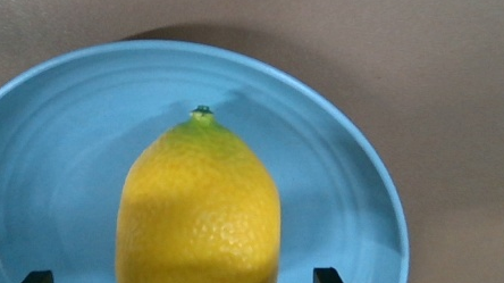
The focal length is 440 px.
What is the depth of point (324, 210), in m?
0.182
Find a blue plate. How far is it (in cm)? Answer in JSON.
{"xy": [7, 181], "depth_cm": 18.5}
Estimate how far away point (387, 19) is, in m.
0.164
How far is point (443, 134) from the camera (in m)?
0.179
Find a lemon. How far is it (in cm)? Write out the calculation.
Position in the image: (196, 233)
Opposite edges: (117, 228), (280, 234)
Span in pixels = sqrt((280 - 117)^2 + (234 - 228)^2) = 163 px
Physical span: about 5.7 cm
Distance from the camera = focal length * physical span / span in pixels = 440 * 5.7 / 163 = 15.4 cm
